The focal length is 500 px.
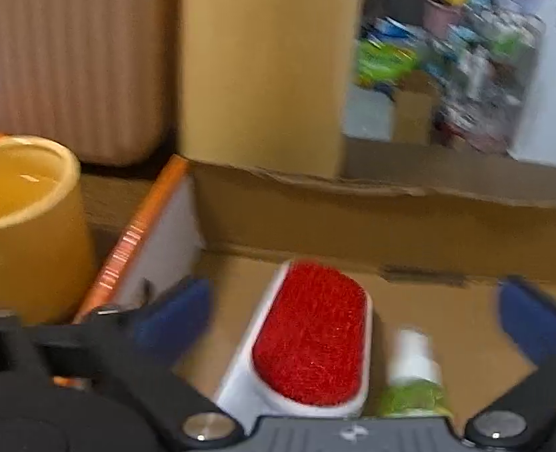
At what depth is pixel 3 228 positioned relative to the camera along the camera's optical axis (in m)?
0.23

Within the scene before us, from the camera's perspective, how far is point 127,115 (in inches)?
14.34

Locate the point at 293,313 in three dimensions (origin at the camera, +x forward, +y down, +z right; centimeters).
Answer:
(23.0, 4.1, 0.6)

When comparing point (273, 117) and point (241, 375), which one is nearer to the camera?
point (241, 375)

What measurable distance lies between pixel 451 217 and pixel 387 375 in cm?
10.9

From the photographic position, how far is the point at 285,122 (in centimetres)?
36.0

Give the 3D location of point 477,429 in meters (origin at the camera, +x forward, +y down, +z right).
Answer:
(0.061, 0.029, 0.026)

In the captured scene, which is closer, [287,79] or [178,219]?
[178,219]

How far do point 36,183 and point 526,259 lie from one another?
12.98 inches

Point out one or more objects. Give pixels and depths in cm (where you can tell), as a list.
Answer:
- red lint brush (312, 335): 21.8 cm
- peach ribbed case (25, 8): 31.9 cm
- green spray bottle (415, 375)
- yellow mug (5, 221): 22.9 cm
- open cardboard box (425, 221): 30.1 cm
- tall yellow thermos jug (272, 1): 30.7 cm

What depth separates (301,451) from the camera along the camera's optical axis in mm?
60

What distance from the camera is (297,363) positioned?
19.8 centimetres

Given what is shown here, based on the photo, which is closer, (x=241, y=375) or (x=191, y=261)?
(x=241, y=375)

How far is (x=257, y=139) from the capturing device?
1.194 ft

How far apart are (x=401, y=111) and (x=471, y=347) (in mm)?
1806

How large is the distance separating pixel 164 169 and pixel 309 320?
240mm

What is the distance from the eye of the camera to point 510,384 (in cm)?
25.3

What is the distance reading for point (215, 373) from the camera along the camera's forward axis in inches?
10.16
